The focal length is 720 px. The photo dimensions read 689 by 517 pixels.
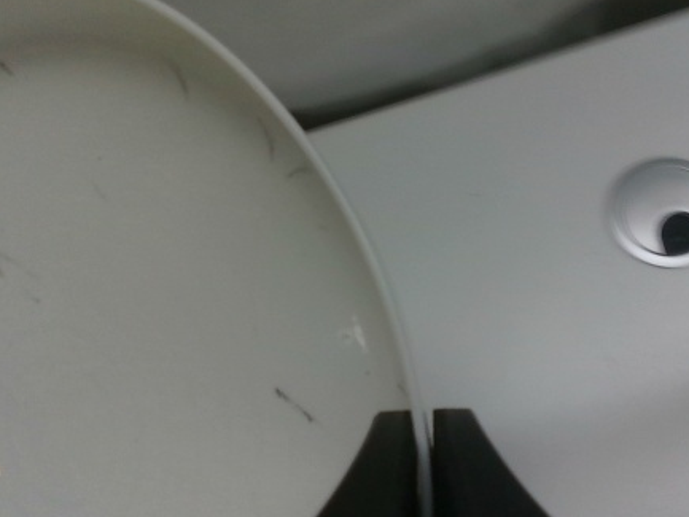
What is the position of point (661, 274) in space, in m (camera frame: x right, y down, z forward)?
(0.141, 0.007, 0.312)

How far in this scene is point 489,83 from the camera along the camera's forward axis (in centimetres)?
36.3

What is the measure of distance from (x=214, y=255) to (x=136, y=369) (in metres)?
0.02

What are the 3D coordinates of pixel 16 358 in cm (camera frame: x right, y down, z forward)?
(-5.5, 1.7, 12.5)

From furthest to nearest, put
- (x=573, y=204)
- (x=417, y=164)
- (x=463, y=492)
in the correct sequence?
1. (x=417, y=164)
2. (x=573, y=204)
3. (x=463, y=492)

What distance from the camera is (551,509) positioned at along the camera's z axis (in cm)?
29.6

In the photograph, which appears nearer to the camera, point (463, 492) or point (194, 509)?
point (463, 492)

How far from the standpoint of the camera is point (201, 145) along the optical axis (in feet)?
0.38

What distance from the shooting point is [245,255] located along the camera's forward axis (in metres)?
0.12

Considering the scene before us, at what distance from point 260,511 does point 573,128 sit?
0.28 m

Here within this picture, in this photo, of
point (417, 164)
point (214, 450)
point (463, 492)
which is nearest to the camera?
point (463, 492)

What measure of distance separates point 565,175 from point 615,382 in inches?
3.92

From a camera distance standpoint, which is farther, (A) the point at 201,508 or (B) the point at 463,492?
(A) the point at 201,508

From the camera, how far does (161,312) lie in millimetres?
119

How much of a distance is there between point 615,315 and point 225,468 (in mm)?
238

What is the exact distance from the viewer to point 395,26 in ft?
1.22

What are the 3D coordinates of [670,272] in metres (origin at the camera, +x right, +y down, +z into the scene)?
(0.145, 0.006, 0.311)

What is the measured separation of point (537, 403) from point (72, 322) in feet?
0.77

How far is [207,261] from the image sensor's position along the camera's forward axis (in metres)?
0.12

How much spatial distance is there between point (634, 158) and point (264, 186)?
26.6 centimetres

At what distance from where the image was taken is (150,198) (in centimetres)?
11.9

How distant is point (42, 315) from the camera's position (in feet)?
0.41

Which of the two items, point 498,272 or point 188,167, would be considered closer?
point 188,167
